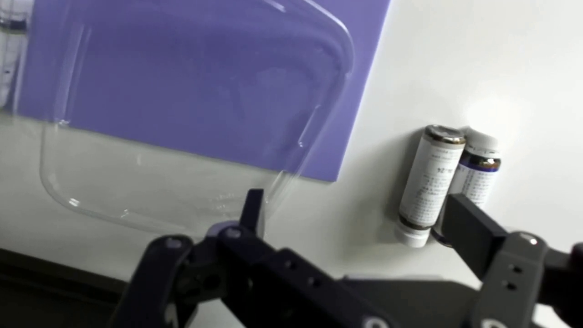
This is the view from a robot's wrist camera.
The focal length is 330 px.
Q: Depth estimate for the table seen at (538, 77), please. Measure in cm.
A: Its depth is about 19.0 centimetres.
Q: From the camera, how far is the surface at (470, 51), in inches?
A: Close to 7.4 inches.
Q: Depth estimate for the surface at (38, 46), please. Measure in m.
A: I'd estimate 0.202 metres.
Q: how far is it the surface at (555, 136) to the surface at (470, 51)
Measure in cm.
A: That's roughly 7.8 centimetres.
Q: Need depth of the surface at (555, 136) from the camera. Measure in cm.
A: It's about 20.3 centimetres away.
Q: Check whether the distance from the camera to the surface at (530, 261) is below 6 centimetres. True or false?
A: false
